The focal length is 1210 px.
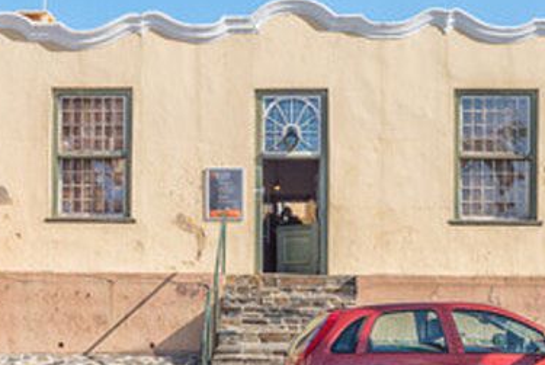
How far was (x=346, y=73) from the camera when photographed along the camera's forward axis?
60.1ft

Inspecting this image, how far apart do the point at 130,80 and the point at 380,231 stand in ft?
14.5

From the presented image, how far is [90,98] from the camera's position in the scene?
61.1 ft

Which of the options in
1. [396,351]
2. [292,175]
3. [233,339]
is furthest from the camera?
[292,175]

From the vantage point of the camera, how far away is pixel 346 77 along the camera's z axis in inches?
721

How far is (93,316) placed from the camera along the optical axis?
17.3 metres

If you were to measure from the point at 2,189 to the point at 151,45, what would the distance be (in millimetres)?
3124

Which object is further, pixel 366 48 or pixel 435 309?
pixel 366 48

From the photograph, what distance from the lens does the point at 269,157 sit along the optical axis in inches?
724

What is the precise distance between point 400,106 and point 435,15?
4.89 feet

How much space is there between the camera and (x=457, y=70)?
59.7 feet

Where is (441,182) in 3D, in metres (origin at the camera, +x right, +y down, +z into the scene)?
(2.52, 0.00, 18.11)

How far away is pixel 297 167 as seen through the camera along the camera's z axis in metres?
18.9

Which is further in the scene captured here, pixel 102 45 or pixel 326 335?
pixel 102 45

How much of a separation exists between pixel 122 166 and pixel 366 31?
4223mm

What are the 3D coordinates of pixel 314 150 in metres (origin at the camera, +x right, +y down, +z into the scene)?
(0.64, -0.48, 18.36)

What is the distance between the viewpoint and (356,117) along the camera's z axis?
18265 millimetres

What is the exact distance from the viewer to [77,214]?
1851 centimetres

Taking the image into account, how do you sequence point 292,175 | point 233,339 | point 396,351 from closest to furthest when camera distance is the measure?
point 396,351 → point 233,339 → point 292,175

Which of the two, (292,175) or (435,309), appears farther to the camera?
(292,175)

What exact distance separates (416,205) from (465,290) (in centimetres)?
177

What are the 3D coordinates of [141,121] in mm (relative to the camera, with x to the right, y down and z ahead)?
(-1974, -925, 18445)

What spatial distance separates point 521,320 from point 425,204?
22.6ft
